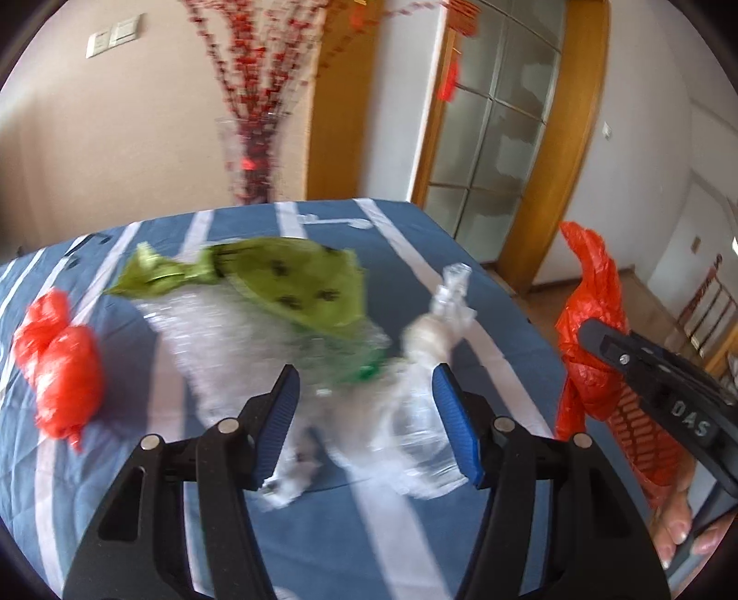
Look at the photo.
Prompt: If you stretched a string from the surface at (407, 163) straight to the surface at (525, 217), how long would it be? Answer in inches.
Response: 41.0

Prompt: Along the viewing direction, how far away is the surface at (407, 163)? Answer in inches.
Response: 33.0

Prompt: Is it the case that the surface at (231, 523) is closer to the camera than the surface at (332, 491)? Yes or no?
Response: yes

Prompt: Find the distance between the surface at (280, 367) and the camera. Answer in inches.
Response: 6.0

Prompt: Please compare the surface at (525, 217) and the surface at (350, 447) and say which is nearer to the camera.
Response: surface at (350, 447)

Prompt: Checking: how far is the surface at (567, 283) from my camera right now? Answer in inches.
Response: 72.6

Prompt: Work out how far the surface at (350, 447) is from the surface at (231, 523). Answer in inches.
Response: 5.0

